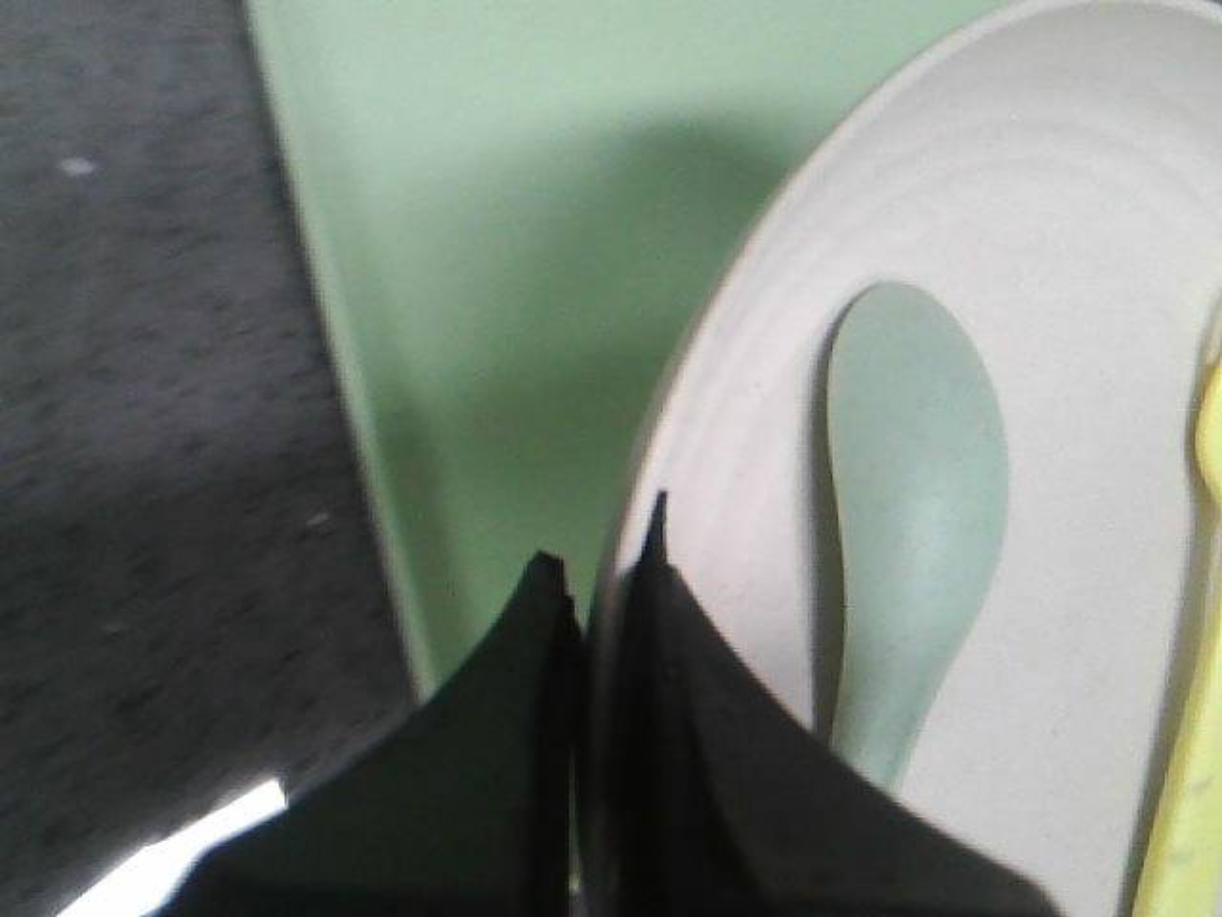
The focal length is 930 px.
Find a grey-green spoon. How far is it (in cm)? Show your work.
Pixel: (913, 415)
Edges: (914, 288), (922, 722)
Size in pixels = √((922 − 914)² + (722 − 288)²) = 434 px
Real size ≈ 8.0 cm
Depth = focal length × real size ÷ size in pixels = 930 × 8.0 ÷ 434 = 17.1 cm
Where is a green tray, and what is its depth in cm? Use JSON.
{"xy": [531, 180], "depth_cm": 24.7}
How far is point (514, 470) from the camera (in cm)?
22.9
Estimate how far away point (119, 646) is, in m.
0.185
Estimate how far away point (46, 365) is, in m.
0.188
